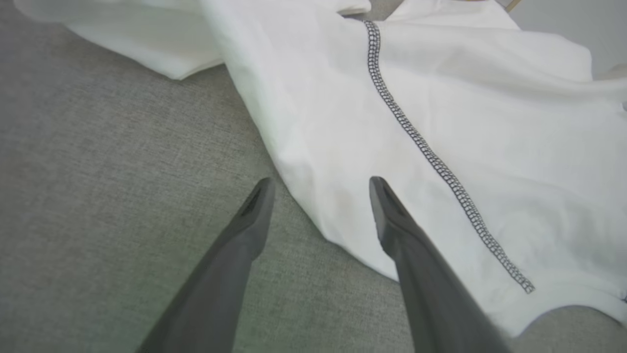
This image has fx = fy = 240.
How far is the garment at pixel x=440, y=98 from where the picture was taken (metres)?
approx. 0.171 m
Would you say the point at x=222, y=170 sits under 0.3 m away from the camera? Reply YES or NO.
YES
Estimate how far the point at x=150, y=100 lies from the garment at pixel x=440, y=98 in the physical scene. In metres, please.
approx. 0.185 m
I need to know which of the point at x=350, y=34 and the point at x=348, y=334 is farther from the camera.
the point at x=350, y=34
Tell me the distance between the point at x=350, y=34 and the point at x=481, y=148. In metres, please.
approx. 0.120 m
